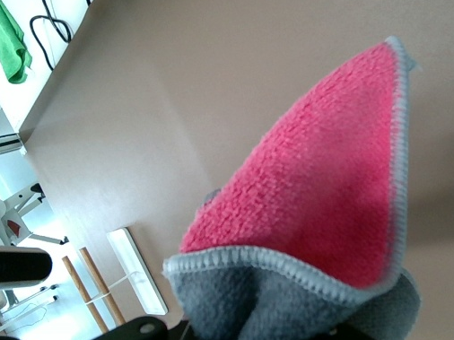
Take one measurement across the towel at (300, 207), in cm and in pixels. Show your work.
Actual size ≈ 6.9 cm
Endpoints: (199, 210), (406, 205)
Size in the image = √((406 − 199)² + (210 − 205)²) = 207 px
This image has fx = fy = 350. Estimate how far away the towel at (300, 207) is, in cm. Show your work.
Distance from the camera = focal length × actual size ÷ size in the image = 350 × 6.9 ÷ 207 = 11.7 cm
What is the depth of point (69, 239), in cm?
111.5
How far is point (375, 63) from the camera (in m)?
0.13
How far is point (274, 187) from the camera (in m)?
0.11
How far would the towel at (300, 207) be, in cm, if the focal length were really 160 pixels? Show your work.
Distance from the camera = focal length × actual size ÷ size in the image = 160 × 6.9 ÷ 207 = 5.3 cm
